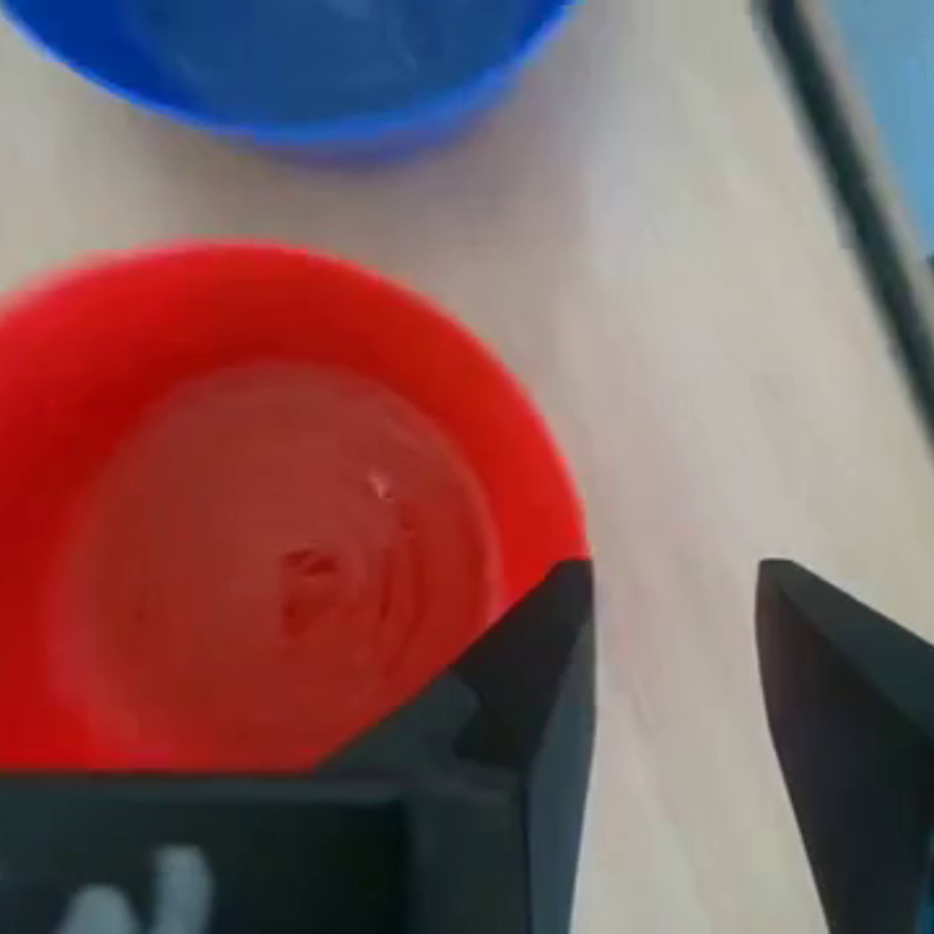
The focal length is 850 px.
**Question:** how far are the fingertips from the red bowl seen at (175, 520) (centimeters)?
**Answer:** 16.1

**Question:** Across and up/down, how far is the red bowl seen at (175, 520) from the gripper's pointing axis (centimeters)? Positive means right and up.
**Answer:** -11.8, -3.3

